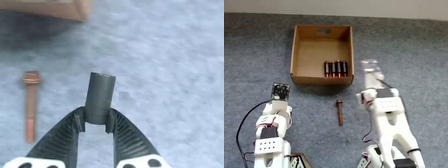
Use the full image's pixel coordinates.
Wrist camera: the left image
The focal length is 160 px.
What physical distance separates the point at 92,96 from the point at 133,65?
0.064m

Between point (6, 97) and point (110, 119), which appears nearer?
point (110, 119)

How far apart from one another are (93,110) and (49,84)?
0.230 feet

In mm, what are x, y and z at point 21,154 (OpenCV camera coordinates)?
(-94, 80, 172)

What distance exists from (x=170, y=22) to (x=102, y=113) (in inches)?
4.30

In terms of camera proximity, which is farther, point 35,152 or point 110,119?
point 110,119

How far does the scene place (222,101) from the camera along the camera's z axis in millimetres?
168

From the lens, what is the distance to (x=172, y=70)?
16.2 cm

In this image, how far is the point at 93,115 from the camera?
114 mm

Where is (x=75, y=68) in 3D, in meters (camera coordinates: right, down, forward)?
(-0.034, -0.013, 0.160)

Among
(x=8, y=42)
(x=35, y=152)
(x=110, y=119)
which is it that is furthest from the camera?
(x=8, y=42)

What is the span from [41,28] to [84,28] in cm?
4.0

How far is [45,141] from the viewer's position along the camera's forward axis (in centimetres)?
8.7

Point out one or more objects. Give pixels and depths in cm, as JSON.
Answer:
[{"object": "dark sleeve", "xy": [99, 96], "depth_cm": 11.4}]

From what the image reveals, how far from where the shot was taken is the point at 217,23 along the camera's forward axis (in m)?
0.155

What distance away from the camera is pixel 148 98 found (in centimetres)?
16.6

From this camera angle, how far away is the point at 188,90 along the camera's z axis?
6.51 inches

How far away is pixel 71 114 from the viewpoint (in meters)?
0.114
